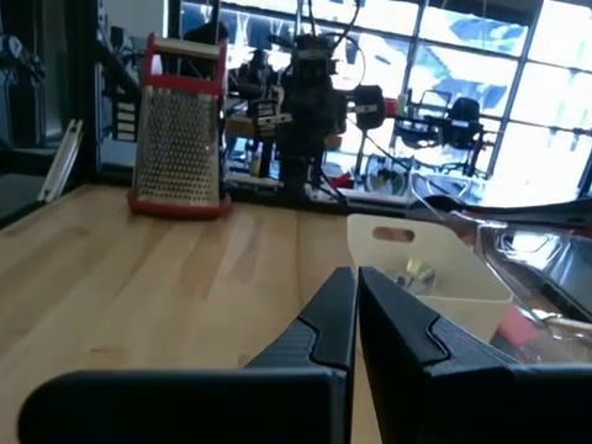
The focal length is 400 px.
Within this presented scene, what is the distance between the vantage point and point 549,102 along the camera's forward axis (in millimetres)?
3746

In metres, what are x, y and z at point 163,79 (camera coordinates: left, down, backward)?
(0.182, -0.197, -0.568)

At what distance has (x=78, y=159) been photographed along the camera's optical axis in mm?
705

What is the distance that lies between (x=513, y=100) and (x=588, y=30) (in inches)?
36.82

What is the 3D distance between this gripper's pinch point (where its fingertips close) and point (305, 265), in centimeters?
43.2

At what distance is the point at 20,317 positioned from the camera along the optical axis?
37.2cm

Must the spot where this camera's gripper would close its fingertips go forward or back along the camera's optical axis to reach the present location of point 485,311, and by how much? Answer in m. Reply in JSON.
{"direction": "forward", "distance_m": 0.224}

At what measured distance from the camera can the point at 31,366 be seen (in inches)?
12.59

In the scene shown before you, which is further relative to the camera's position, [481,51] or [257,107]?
[481,51]

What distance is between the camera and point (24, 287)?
1.356 feet

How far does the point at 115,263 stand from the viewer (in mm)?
480

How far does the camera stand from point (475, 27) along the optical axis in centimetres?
356.6

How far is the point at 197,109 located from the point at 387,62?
3.504 meters

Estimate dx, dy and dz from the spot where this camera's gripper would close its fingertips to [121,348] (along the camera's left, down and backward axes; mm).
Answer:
(165, 89, -242)

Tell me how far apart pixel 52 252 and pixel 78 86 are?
12.46 inches

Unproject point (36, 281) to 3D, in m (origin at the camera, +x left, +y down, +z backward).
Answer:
(0.262, 0.061, -0.425)

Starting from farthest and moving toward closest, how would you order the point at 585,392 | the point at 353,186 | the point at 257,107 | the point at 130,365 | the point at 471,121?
1. the point at 471,121
2. the point at 353,186
3. the point at 257,107
4. the point at 130,365
5. the point at 585,392

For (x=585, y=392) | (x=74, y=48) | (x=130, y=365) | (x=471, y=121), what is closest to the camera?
(x=585, y=392)

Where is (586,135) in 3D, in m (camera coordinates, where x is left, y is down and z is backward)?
(-2.833, -0.849, -3.683)

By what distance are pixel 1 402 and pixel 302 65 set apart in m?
0.499

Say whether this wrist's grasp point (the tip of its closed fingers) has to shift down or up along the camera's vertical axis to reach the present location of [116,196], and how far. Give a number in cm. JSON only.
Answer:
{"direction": "up", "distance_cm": 6.0}

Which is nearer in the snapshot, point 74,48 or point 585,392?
point 585,392

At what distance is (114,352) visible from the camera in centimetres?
34.5

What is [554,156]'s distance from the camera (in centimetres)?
382.6

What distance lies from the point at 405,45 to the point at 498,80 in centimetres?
98.2

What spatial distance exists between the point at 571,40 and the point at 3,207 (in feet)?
15.053

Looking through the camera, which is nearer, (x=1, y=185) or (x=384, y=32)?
(x=1, y=185)
